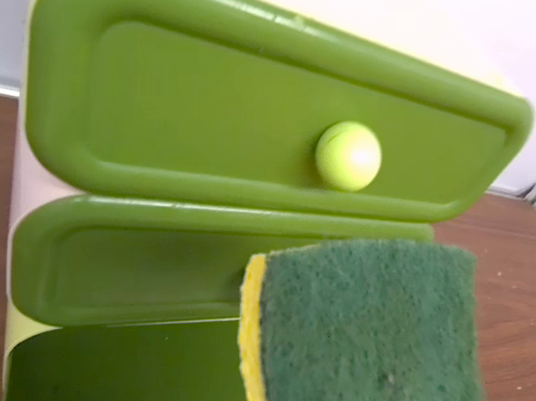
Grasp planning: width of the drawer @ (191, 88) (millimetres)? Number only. 69
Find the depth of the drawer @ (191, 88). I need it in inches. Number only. 5.2
